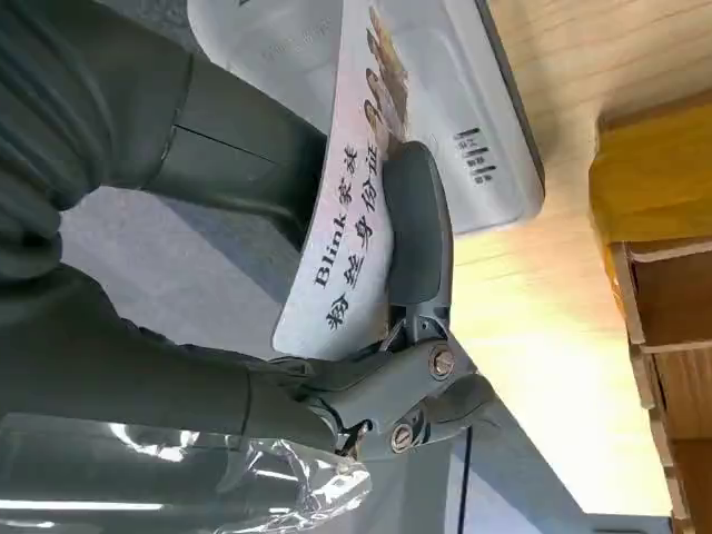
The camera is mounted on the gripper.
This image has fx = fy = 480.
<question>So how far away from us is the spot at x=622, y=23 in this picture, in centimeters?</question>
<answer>Around 14.8 centimetres.</answer>
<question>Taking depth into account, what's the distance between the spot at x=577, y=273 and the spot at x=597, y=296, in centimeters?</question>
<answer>Around 2.2 centimetres.</answer>
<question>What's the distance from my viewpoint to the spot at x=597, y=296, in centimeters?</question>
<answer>Around 24.4 centimetres.</answer>
